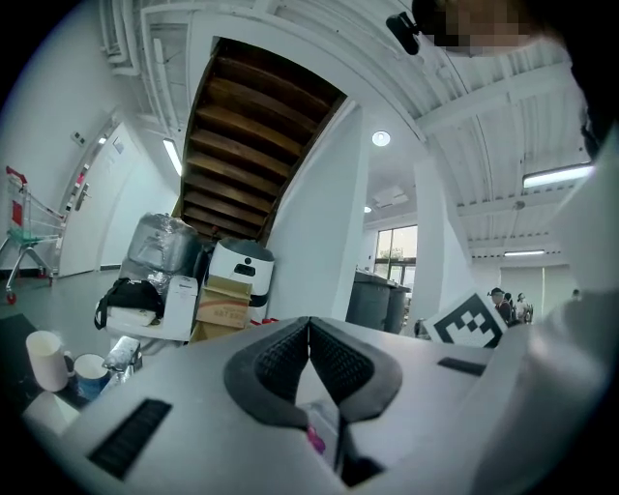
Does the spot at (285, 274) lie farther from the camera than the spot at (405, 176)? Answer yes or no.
No.
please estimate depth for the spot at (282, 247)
1.52 meters.
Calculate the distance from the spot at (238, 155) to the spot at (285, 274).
1.30 meters.
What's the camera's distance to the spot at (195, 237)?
1.16 meters.
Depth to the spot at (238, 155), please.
1.28 meters.
